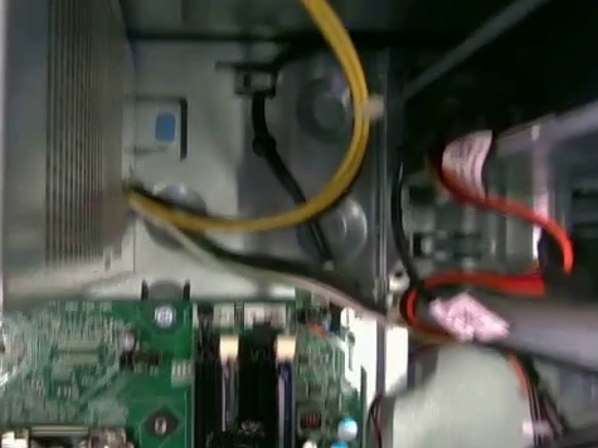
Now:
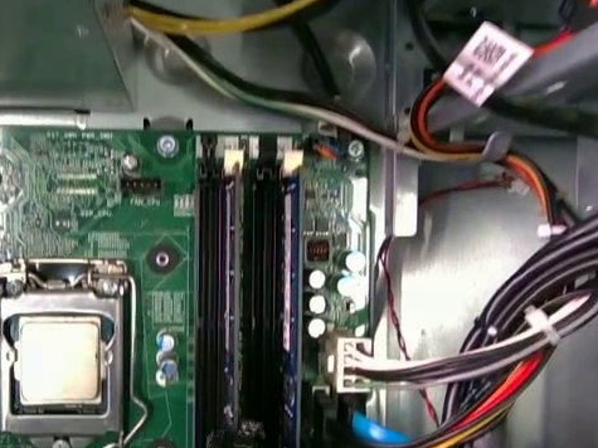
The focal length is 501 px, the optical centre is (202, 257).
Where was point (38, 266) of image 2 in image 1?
[40, 436]
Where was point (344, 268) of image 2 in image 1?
[336, 434]
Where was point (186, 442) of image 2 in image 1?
out of view
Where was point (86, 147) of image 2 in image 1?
[86, 318]
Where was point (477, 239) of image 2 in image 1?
[466, 389]
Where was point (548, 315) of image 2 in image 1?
out of view
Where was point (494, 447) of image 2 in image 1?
out of view
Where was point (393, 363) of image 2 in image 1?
out of view
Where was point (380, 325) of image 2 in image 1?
out of view
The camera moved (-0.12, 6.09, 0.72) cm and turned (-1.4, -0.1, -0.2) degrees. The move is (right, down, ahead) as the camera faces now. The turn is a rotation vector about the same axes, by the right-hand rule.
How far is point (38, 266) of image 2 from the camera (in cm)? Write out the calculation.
Match in image 1: (40, 436)
Lens distortion: small
With the camera's turn undone = (40, 436) rotated by (1.4, 0.1, 0.2) degrees = (42, 422)
Shift in y = 422 - 266 = 156 px
Pixels from centre = 422 - 257 = 165 px
Depth = (focal length * move down - pixels from centre * move ahead) / shift = (501 * 6.09 - 165 * 0.72) / 156 = (3051.09 - 118.8) / 156 = 2932.29 / 156 = 18.8 cm
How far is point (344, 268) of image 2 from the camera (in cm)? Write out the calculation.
Match in image 1: (336, 434)
Lens distortion: small
With the camera's turn undone = (336, 434) rotated by (1.4, 0.1, 0.2) degrees = (335, 421)
Shift in y = 421 - 268 = 153 px
Pixels from centre = 421 - 257 = 164 px
Depth = (focal length * move down - pixels from centre * move ahead) / shift = (501 * 6.09 - 164 * 0.72) / 153 = (3051.09 - 118.08) / 153 = 2933.01 / 153 = 19.2 cm
